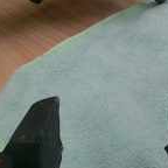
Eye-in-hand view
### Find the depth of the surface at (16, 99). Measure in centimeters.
20.4 cm

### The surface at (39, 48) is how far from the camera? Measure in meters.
0.251 m

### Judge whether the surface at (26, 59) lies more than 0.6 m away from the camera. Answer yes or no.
no

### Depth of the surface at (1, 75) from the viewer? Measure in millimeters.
230 mm

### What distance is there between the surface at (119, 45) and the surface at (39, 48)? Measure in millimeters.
78 mm

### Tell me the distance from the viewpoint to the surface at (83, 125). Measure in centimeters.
18.0 cm

